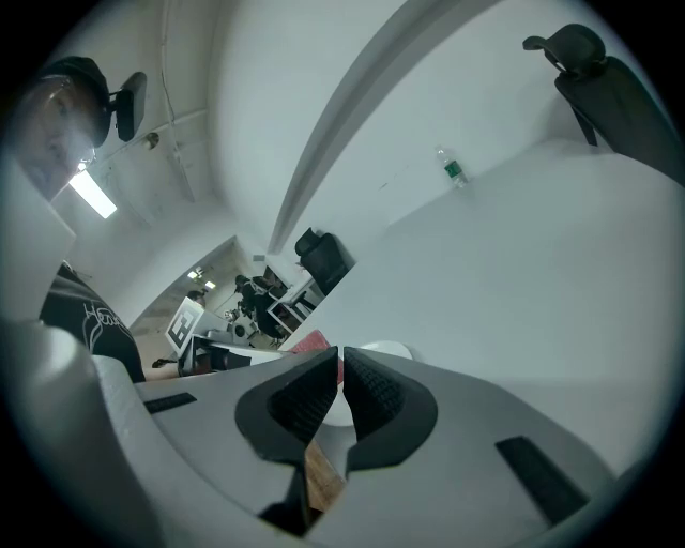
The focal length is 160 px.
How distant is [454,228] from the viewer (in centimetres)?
36.3

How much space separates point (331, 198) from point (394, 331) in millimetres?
1166

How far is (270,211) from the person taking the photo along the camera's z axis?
1559mm

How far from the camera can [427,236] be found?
1.481ft

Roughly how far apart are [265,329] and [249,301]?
645 millimetres

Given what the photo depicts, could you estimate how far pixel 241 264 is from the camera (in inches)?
157.15

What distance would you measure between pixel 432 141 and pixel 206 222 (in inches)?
122.83

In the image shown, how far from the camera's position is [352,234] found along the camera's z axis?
1316 mm

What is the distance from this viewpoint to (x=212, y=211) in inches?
87.54

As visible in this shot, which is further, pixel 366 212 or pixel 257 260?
pixel 257 260

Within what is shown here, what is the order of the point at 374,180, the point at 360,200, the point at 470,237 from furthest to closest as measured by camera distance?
the point at 360,200, the point at 374,180, the point at 470,237

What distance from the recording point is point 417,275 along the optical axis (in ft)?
1.075

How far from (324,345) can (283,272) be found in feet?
8.984

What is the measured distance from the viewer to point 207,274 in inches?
146.44

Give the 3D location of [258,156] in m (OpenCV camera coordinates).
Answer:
(-0.714, -0.983, 1.110)

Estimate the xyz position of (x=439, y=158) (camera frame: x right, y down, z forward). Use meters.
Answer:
(0.449, -0.530, 0.596)

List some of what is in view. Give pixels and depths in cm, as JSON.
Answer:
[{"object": "meat", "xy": [310, 343], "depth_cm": 16.3}, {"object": "small bottle", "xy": [452, 167], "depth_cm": 54.8}, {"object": "plate", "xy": [387, 348], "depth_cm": 21.1}]

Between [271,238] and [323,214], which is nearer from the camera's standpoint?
[323,214]
